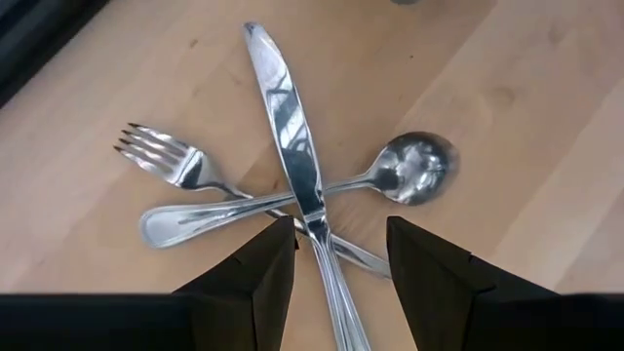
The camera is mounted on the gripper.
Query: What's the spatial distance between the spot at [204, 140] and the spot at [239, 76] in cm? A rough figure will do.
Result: 4cm.
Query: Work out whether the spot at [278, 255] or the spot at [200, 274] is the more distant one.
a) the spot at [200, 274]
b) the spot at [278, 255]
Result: a)
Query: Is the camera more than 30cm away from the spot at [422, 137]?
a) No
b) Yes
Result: a)
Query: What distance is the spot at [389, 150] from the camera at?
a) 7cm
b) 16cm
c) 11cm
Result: b)
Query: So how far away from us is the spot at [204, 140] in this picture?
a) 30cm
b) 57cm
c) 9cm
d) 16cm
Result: d)
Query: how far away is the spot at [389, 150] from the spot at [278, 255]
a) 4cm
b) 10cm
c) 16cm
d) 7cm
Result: b)
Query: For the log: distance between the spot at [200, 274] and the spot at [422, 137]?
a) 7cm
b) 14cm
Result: b)
